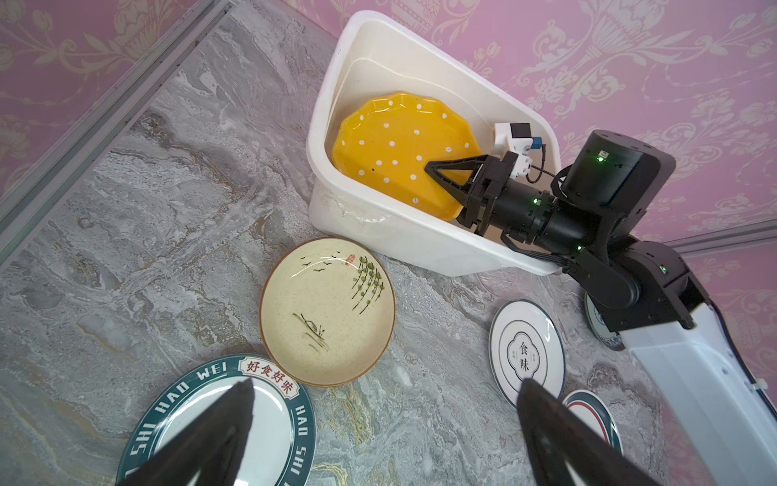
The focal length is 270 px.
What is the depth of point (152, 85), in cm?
37.9
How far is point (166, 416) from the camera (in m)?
0.28
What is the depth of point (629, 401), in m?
0.58
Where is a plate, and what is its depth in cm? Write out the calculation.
Location: (327, 294)
Opposite edges: (259, 312), (394, 312)
Apparent size = 394 - 259 = 135 px
Real size ≈ 17.7 cm
Distance = focal length * real size / apparent size = 270 * 17.7 / 135 = 35.4 cm
